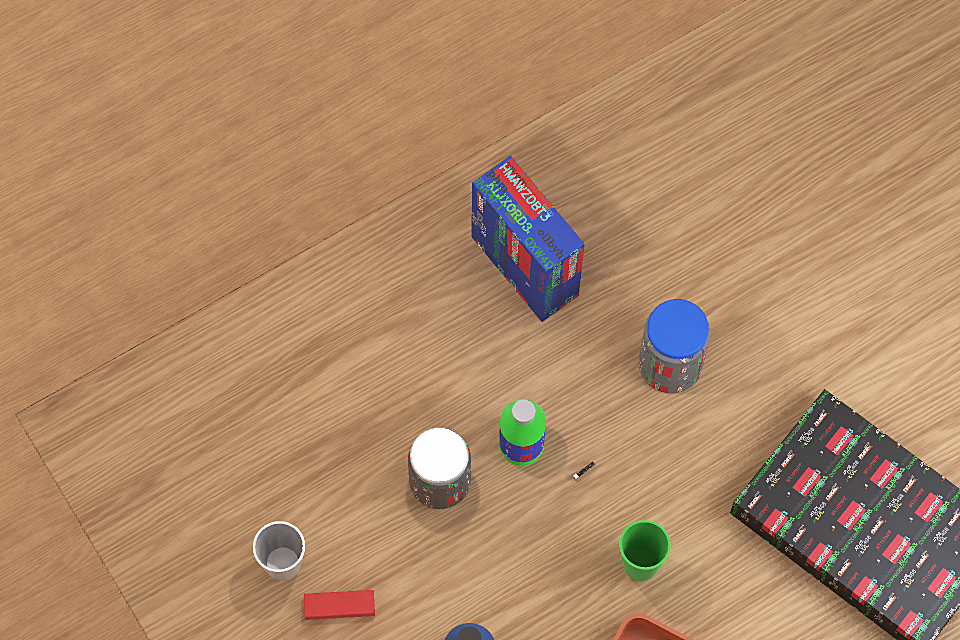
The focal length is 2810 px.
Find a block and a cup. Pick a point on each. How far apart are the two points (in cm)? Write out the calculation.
Block: pixel (339, 604), depth: about 367.1 cm
Cup: pixel (644, 549), depth: about 371.1 cm
Gap across the image: about 40.7 cm
Depth gap = 371.1 - 367.1 = 4.0 cm
Straight-line distance = sqrt(gap across the image^2 + depth gap^2) = sqrt(40.7^2 + 4.0^2) = 40.9 cm
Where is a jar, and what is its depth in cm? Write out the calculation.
Location: (674, 346)
Edge pixels: (642, 338), (705, 354)
Span in the image = sqrt((705 - 642)^2 + (354 - 338)^2) = 65 px
Physical span: about 8.5 cm
Depth = focal length * physical span / span in the image = 2810 * 8.5 / 65 = 367.5 cm
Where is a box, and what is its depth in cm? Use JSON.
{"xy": [526, 238], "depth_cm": 365.4}
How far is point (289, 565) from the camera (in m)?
3.70
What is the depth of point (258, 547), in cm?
364.7
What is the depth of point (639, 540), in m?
3.68
